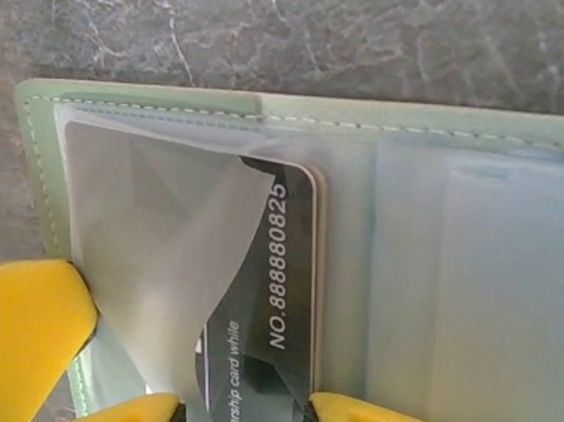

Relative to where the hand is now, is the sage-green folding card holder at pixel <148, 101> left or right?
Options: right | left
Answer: left
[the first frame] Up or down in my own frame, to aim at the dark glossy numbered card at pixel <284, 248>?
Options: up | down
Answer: up
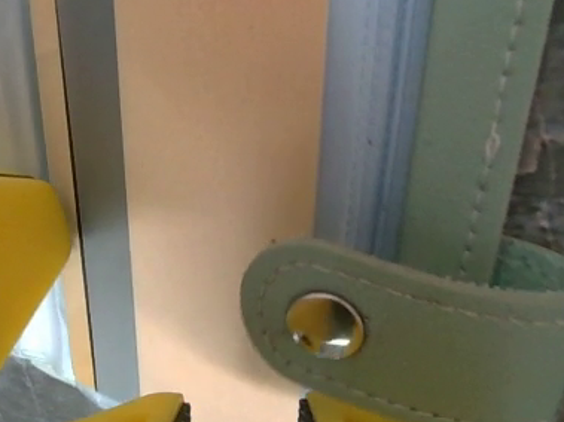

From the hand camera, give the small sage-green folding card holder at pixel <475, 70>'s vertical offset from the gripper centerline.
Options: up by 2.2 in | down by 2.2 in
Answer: up by 2.2 in
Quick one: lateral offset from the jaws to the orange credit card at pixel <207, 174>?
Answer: left by 0.2 in
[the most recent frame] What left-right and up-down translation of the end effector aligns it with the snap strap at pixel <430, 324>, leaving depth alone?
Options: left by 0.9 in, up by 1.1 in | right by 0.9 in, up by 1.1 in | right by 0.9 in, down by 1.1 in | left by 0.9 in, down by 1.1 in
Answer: right by 0.9 in, up by 1.1 in
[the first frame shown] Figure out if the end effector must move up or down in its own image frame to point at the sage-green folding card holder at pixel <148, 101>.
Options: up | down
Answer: up
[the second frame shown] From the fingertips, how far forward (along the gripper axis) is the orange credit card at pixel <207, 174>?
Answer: 0.6 in
